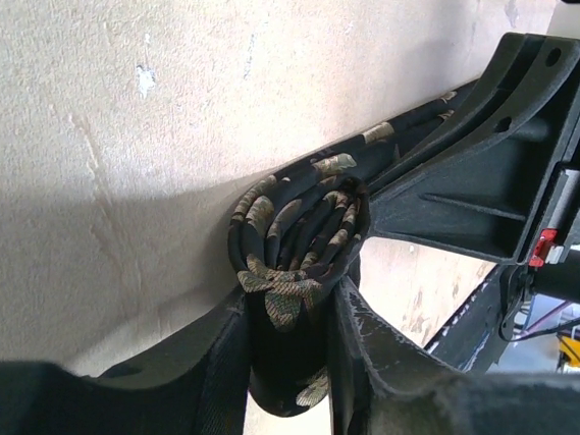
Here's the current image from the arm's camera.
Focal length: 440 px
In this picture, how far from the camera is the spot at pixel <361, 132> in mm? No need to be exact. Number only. 224
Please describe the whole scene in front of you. A black cloth with a tan floral or leafy pattern is rolled up on a light, worn surface, with black gripper fingers close around it at the bottom. A strip of similar fabric stretches towards the upper right, where there is a black plastic part with holes in it. Beyond the edge of the surface, the right side shows some blurry cables and clutter.
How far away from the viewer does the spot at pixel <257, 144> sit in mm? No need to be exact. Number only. 175
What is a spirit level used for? It is used to check whether a surface is perfectly horizontal or vertical.
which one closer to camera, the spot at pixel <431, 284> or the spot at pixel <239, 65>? spot at pixel <239, 65>
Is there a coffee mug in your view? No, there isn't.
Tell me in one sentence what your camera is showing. A dark patterned piece of rolled fabric, like a necktie, lies on a pale, scuffed surface right between black gripper fingers.
